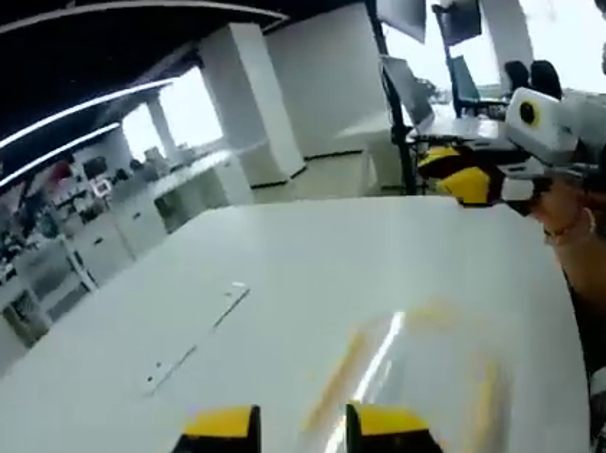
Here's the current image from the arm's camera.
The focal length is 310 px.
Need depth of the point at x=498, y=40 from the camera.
3136 millimeters.
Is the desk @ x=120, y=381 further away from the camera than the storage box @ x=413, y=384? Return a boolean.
True
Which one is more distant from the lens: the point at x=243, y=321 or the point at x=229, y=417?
The point at x=243, y=321.
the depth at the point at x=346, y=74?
4469 millimeters.
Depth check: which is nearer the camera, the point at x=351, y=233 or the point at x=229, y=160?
The point at x=351, y=233.
